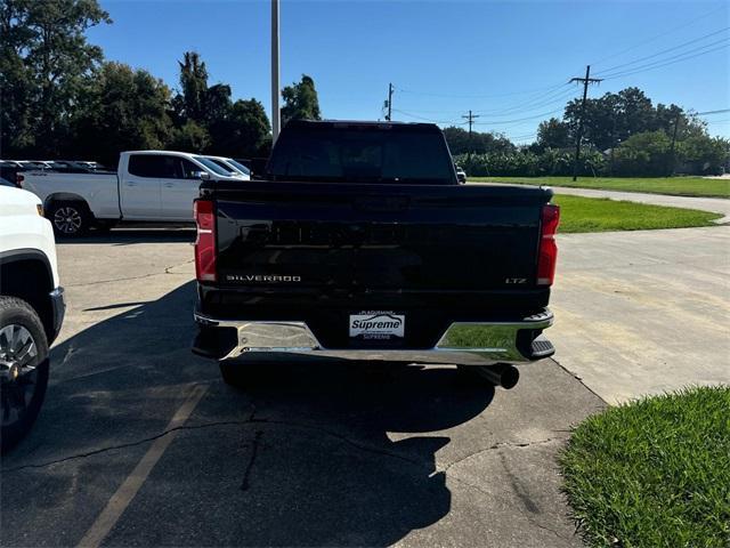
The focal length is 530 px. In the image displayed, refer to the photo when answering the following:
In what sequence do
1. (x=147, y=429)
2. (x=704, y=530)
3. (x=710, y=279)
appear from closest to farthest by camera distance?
(x=704, y=530) < (x=147, y=429) < (x=710, y=279)

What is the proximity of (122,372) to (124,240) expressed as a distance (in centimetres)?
891

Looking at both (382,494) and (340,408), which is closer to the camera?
(382,494)

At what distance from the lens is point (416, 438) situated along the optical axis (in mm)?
3584

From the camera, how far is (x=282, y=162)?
15.8 ft

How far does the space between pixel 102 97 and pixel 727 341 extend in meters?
47.4

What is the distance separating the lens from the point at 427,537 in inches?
103

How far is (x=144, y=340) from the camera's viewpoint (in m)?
5.42

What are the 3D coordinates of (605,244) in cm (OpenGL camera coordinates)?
(566, 69, -1251)

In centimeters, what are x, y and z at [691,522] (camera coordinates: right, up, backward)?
(164, -124, -266)

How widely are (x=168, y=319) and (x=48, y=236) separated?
2583mm

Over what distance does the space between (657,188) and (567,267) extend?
121ft

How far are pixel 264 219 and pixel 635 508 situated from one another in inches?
98.6

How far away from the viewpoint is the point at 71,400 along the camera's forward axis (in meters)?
4.04

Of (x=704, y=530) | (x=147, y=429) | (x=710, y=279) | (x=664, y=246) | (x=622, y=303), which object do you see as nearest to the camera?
(x=704, y=530)

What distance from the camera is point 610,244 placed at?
1252cm

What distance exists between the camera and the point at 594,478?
120 inches

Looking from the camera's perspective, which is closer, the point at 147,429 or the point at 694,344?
the point at 147,429

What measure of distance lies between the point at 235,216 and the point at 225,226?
0.09 meters

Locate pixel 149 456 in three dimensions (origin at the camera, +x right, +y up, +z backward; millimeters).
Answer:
(-1329, -1125, -3279)

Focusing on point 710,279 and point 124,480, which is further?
point 710,279

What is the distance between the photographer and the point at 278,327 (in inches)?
119

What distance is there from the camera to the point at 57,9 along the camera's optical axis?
49.0 meters
